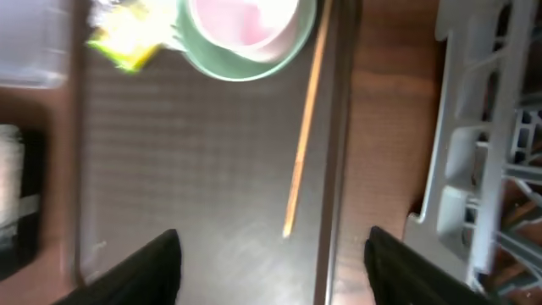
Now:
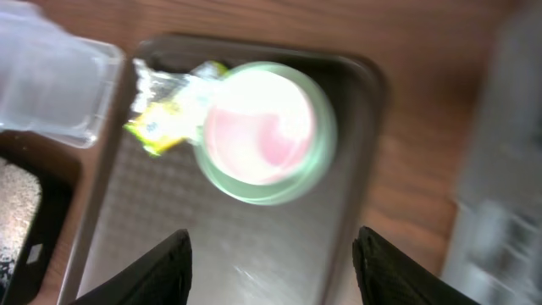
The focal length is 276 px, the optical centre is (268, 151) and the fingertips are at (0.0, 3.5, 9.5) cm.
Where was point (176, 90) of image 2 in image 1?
out of view
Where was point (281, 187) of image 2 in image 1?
[274, 65]
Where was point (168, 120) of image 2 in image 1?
[137, 26]
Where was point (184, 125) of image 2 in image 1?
[156, 28]
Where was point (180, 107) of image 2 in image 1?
[147, 6]
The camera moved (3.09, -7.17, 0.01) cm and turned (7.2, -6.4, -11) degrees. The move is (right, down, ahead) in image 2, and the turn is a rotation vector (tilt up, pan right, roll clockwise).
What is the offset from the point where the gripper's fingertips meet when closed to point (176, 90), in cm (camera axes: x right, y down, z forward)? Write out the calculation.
Same point in image 1: out of view, so can't triangulate
Depth ≈ 27.7 cm
Right of the camera = (x - centre x) × depth / focal length = (176 - 268) × 27.7 / 276 = -9.2 cm
Down from the camera = (y - centre y) × depth / focal length = (90 - 151) × 27.7 / 276 = -6.1 cm
From the fingertips = (right, down, depth) - fingertips = (-9.2, -6.1, 27.7) - (0.0, 3.5, 9.5) = (-9.2, -9.6, 18.2) cm
Between the fingers? no
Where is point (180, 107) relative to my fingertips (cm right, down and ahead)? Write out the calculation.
Same point in image 1: (147, 6)
Lens distortion: small
Without the rotation = (147, 6) rotated by (-7.2, 6.4, 11) degrees = (211, 36)
Disparity in y = 36 - 107 = -71 px
Pixels from centre = 36 - 151 = -115 px
Depth = (focal length × move down - pixels from centre × move ahead) / disparity = (276 × (-7.17) - (-115) × 0.01) / (-71) = (-1978.92 - (-1.15)) / (-71) = -1977.77 / (-71) = 27.9 cm
Right of the camera = (x - centre x) × depth / focal length = (180 - 268) × 27.9 / 276 = -8.9 cm
Down from the camera = (y - centre y) × depth / focal length = (107 - 151) × 27.9 / 276 = -4.4 cm
From the fingertips = (right, down, depth) - fingertips = (-8.9, -4.4, 27.9) - (0.0, 3.5, 9.5) = (-8.9, -7.9, 18.4) cm
Between the fingers? no
